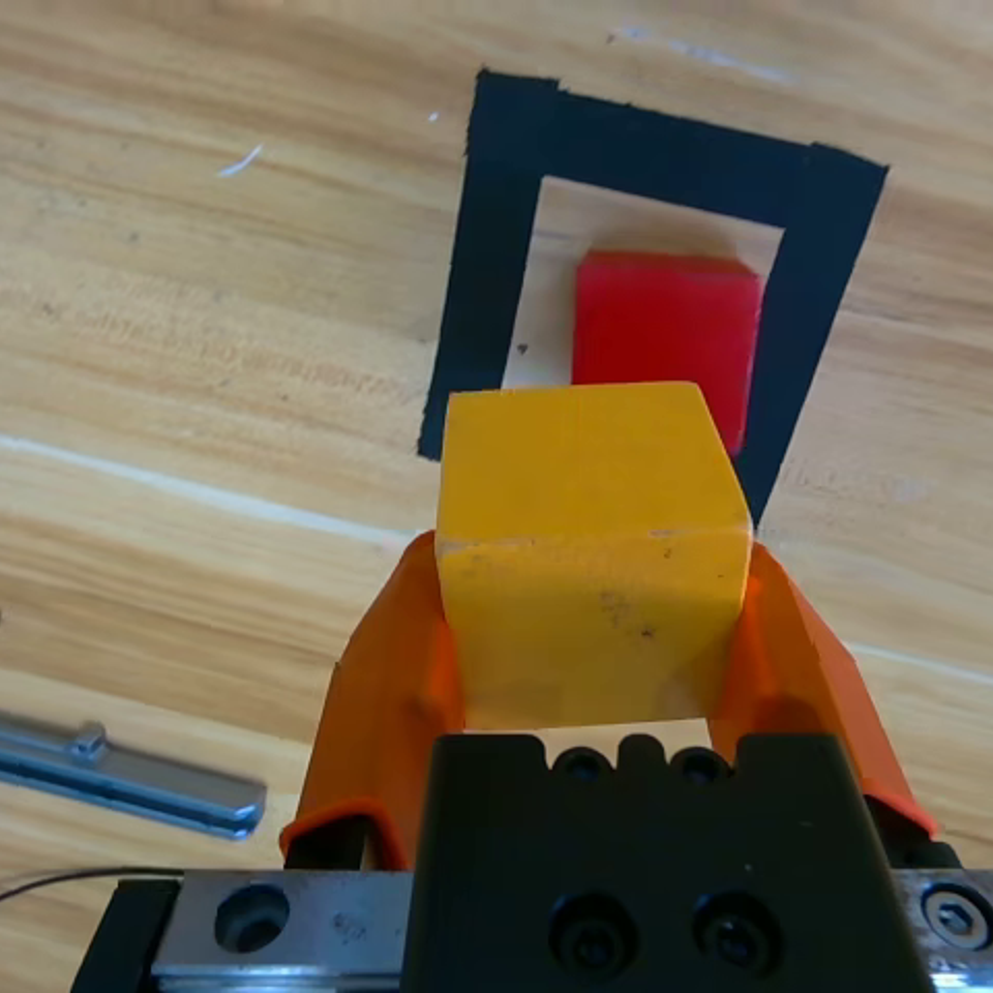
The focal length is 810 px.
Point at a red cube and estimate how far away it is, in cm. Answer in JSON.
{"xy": [667, 338], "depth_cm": 17.7}
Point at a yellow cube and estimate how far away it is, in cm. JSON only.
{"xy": [590, 543], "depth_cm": 11.2}
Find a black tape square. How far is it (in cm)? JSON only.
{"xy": [501, 249], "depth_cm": 21.3}
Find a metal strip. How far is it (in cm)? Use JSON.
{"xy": [75, 756], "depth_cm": 28.9}
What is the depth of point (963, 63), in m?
0.185
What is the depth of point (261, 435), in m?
0.242
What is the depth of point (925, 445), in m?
0.222
